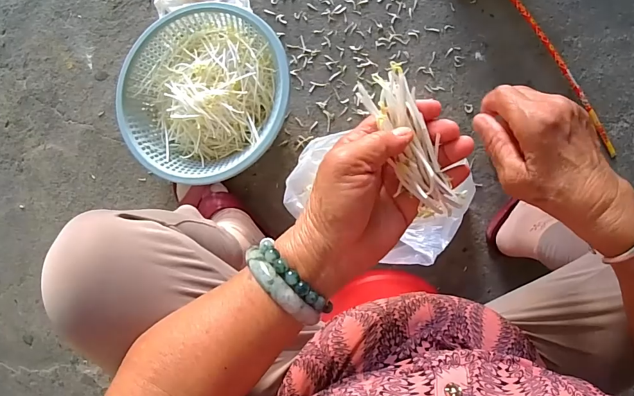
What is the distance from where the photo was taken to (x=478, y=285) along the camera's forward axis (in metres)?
0.695

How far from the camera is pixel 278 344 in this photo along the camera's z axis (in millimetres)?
262

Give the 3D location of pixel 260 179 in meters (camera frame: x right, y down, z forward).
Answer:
(-0.101, -0.034, 0.702)

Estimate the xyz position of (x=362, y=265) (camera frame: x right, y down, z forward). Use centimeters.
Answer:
(3.2, 4.7, 27.2)

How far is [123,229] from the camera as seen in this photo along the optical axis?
0.288 metres

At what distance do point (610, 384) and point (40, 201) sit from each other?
110.8cm

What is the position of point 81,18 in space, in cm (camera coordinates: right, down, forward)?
(-54.3, -40.8, 71.3)

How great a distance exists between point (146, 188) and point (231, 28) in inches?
13.46

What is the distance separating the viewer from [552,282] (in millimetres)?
371

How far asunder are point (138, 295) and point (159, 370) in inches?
2.40

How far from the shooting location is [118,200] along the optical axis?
736 mm

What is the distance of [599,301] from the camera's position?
1.006ft

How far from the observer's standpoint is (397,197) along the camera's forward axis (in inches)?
11.31

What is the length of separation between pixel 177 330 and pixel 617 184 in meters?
0.326

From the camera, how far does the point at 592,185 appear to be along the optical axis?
215 mm

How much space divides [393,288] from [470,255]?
0.519 ft

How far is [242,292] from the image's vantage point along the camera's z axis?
0.844 feet
